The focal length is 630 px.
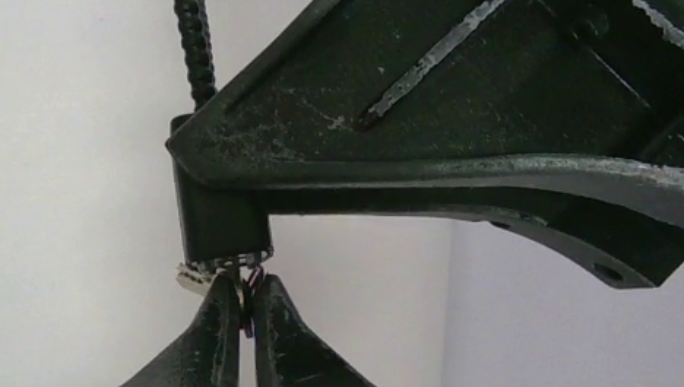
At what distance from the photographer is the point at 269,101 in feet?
0.41

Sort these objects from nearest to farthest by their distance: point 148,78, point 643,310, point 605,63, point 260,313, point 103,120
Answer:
1. point 260,313
2. point 605,63
3. point 103,120
4. point 148,78
5. point 643,310

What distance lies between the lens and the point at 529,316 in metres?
0.75

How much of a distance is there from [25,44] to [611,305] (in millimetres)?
630

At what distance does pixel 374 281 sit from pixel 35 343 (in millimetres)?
364

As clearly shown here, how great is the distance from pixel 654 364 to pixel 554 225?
0.60m

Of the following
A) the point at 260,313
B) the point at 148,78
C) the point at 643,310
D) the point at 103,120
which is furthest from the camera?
the point at 643,310

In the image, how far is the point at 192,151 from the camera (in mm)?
122

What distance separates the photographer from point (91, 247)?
1.044 feet

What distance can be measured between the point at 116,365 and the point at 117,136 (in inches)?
5.11

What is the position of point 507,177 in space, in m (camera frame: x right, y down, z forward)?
(0.031, -0.003, 0.124)

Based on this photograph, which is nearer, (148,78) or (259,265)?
(259,265)

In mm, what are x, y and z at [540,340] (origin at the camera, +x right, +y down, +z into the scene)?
(219, 166, 741)

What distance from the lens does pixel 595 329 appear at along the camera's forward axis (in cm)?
71.1

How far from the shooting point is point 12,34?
26.9 cm

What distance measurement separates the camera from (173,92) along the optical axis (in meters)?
0.36

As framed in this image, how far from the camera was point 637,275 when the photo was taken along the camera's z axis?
17.3 centimetres

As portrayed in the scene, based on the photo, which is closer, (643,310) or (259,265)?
(259,265)

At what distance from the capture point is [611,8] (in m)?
0.12

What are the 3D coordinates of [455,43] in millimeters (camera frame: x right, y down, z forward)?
(21, -28, 123)

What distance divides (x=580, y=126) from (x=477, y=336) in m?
0.68

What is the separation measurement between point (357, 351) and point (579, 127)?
19.38 inches

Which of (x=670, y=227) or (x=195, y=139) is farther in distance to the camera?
(x=670, y=227)
